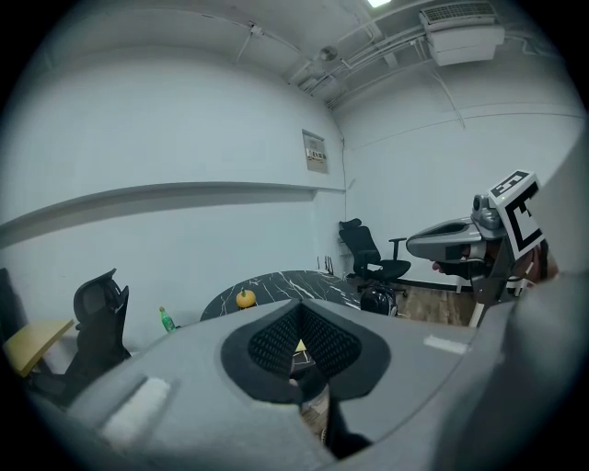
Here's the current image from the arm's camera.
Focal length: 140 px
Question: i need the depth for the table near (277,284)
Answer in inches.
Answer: From the viewpoint of this photo, the table near (277,284) is 33.1 inches away.

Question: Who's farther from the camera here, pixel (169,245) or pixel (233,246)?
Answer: Of pixel (169,245) and pixel (233,246), the one sitting further away is pixel (233,246).

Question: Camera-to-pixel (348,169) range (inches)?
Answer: The camera's distance to pixel (348,169) comes out to 79.9 inches.

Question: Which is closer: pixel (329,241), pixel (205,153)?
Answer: When pixel (329,241) and pixel (205,153) are compared by distance to the camera, the closer is pixel (205,153).

